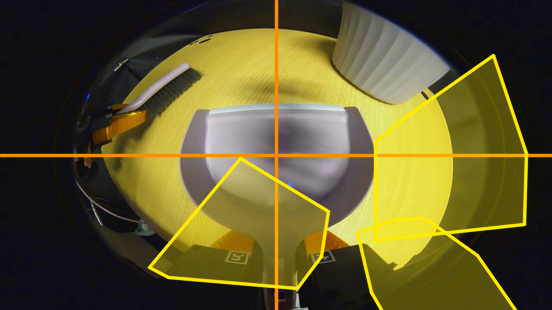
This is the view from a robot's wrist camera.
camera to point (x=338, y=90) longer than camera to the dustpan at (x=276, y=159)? yes
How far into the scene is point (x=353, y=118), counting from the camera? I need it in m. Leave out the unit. 0.137
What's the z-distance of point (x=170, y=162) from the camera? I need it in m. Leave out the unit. 0.152
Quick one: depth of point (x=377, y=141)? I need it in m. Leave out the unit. 0.153
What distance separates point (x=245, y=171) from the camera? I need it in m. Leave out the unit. 0.142
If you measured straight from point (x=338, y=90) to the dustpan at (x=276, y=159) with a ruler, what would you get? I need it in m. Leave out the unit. 0.154
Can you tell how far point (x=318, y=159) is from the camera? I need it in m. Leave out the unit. 0.142
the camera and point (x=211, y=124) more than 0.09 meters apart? yes
